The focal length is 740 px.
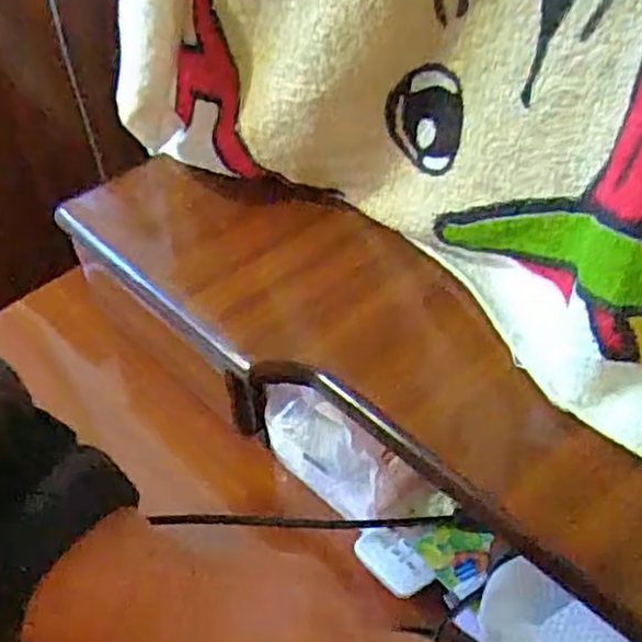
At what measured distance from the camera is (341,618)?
0.28 m

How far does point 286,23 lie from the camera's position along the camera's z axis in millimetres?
407

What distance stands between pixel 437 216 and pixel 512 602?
0.21 metres

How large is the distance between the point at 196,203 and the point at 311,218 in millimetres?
86

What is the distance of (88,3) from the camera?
1.767 feet

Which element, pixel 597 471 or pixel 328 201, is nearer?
pixel 597 471

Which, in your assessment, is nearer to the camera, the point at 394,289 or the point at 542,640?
the point at 542,640

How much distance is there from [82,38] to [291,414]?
316mm

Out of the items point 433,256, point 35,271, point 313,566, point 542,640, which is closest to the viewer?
point 313,566

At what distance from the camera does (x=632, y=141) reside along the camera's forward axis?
313 millimetres

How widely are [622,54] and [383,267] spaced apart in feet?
0.64

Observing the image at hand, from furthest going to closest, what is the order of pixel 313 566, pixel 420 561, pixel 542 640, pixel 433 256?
pixel 433 256 > pixel 420 561 > pixel 542 640 > pixel 313 566

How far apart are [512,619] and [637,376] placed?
135mm

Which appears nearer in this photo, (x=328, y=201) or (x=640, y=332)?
(x=640, y=332)

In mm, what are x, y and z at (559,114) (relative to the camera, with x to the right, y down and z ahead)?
(108, -90, 356)

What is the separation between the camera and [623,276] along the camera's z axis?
326 millimetres

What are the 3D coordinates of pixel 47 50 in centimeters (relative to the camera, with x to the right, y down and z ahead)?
(-20.0, -19.1, 58.7)

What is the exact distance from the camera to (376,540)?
1.360ft

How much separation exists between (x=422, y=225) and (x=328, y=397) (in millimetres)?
118

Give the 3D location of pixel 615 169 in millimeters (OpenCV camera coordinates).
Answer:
(123, -61, 327)

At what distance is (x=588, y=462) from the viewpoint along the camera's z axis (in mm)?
361

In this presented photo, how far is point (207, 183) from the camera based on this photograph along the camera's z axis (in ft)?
1.71

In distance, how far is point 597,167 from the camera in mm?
351
